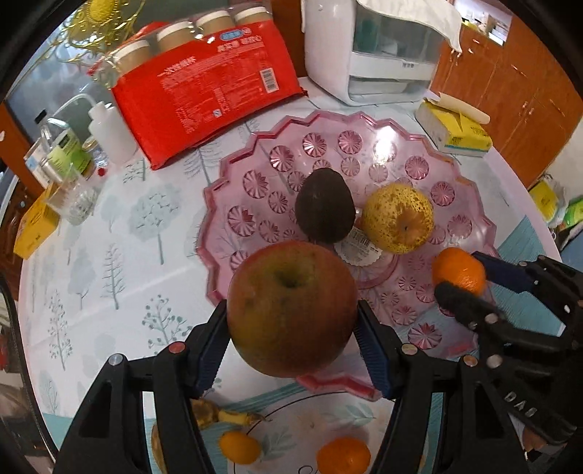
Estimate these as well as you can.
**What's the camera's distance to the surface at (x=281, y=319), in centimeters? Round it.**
~8 centimeters.

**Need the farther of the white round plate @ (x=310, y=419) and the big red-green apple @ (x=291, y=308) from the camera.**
The white round plate.

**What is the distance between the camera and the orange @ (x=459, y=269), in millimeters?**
~113 millimeters.

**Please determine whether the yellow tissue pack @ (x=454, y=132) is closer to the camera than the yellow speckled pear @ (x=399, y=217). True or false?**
False.

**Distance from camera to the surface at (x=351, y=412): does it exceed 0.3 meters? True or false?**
False.

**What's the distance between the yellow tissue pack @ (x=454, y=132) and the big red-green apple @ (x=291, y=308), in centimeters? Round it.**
~37 centimeters.

